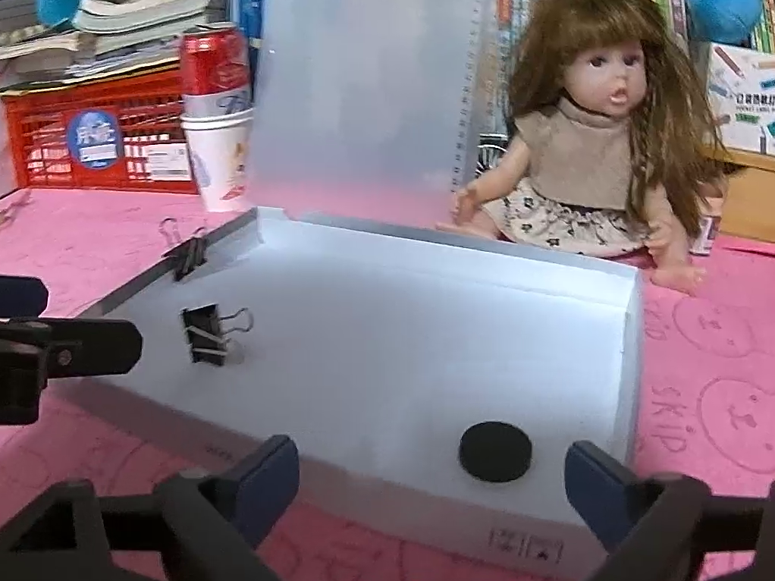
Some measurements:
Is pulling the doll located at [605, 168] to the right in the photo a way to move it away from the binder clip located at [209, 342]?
yes

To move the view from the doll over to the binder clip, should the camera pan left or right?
left

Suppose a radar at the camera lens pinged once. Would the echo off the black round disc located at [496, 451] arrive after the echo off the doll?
no

